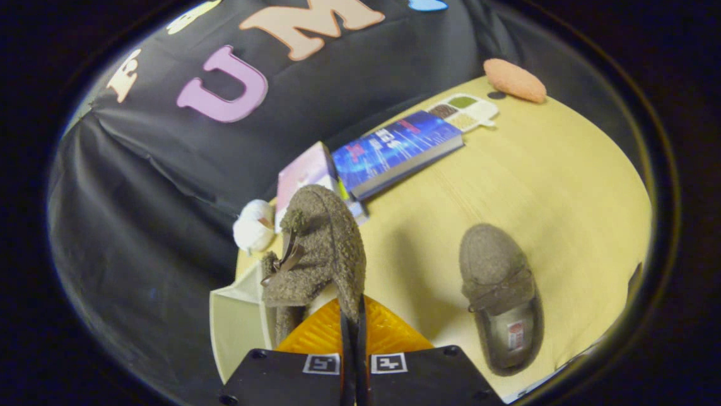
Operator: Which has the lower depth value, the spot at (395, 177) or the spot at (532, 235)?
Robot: The spot at (532, 235), by the look of it.
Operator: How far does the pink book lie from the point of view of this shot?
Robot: Estimated at 47.0 cm.
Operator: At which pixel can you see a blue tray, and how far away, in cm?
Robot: I don't see any blue tray in this image.
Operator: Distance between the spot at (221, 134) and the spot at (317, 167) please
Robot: Just about 49.1 cm.
